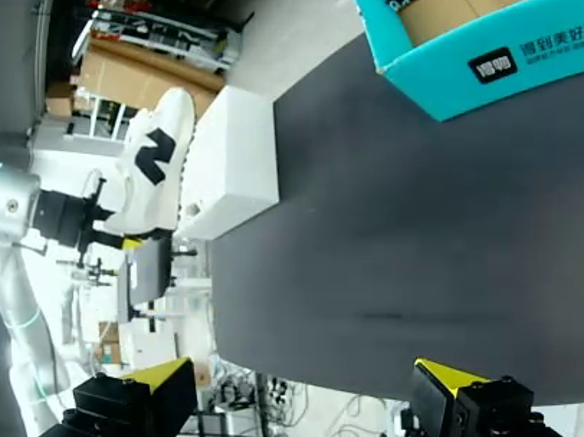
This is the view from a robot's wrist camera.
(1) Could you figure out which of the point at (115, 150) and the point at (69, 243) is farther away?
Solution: The more distant is the point at (115, 150).
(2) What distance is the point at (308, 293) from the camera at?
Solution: About 58.8 cm.
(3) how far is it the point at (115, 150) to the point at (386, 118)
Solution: Close to 546.4 cm.
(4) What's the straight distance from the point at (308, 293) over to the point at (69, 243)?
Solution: About 44.0 cm, straight-line.
